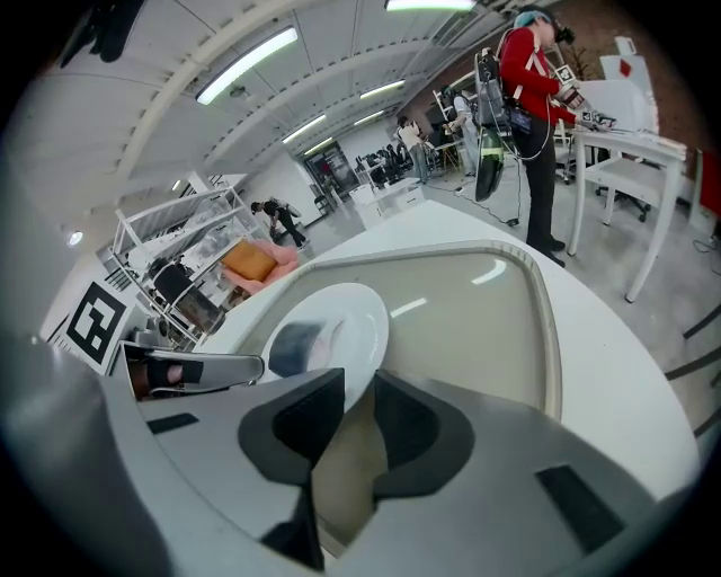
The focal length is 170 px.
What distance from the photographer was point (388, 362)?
0.386 ft

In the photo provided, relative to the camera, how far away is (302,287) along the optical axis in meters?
0.288

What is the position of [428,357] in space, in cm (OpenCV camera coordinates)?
(4.9, 5.1, 10.8)

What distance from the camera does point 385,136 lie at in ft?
13.444

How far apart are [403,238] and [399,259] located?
56mm

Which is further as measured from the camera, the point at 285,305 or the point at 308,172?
the point at 308,172

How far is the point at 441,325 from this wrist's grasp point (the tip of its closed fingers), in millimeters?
75

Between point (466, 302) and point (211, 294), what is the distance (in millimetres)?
2173

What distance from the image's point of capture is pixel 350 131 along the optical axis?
12.866 ft

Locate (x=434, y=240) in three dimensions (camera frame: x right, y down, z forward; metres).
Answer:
(0.098, -0.057, 0.206)

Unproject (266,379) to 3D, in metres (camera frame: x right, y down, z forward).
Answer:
(-0.093, 0.096, 0.147)

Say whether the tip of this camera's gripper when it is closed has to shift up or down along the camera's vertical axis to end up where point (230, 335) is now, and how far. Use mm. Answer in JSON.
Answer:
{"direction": "down", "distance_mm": 61}

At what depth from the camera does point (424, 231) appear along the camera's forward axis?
23.6 centimetres

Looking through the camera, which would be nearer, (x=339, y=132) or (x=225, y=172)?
(x=225, y=172)

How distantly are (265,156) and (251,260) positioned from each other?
4.285 metres

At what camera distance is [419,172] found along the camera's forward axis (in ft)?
10.823

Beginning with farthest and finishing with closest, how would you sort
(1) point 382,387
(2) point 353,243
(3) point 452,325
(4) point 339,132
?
1. (4) point 339,132
2. (2) point 353,243
3. (3) point 452,325
4. (1) point 382,387

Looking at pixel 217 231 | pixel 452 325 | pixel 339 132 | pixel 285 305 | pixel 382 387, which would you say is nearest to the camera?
pixel 382 387

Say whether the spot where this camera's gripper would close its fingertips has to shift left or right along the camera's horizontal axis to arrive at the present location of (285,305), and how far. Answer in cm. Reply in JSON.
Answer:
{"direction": "left", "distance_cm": 11.6}

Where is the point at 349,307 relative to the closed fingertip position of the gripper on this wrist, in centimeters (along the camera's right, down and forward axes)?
(-0.1, -3.3, 4.6)

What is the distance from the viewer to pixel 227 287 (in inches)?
66.54

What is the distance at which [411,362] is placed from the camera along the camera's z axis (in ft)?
0.366

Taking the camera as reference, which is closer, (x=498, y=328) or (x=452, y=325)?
(x=498, y=328)

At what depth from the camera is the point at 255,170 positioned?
3.903 m

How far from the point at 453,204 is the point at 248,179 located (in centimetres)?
530.0

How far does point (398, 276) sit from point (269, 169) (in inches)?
221.68

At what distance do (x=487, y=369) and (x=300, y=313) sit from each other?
0.555 ft
